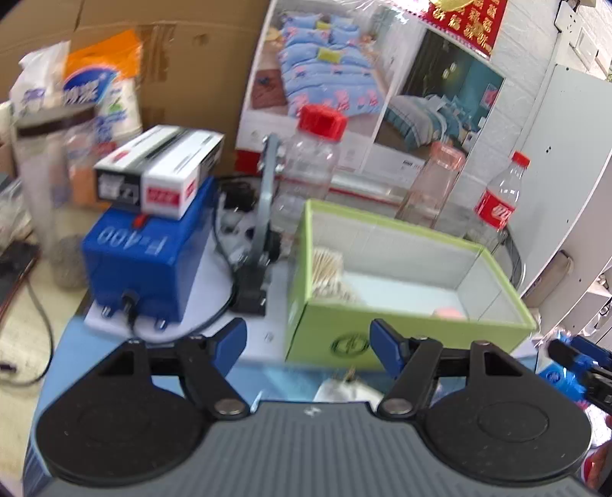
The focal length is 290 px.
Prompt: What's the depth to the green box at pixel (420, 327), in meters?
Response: 0.229 m

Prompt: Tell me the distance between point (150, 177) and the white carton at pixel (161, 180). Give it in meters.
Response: 0.011 m

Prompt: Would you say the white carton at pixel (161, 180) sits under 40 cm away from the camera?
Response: yes

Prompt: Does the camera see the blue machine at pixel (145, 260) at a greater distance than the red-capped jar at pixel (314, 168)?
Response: no

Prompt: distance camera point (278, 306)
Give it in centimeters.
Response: 30.3 cm

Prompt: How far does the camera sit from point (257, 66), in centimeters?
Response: 32.0 cm

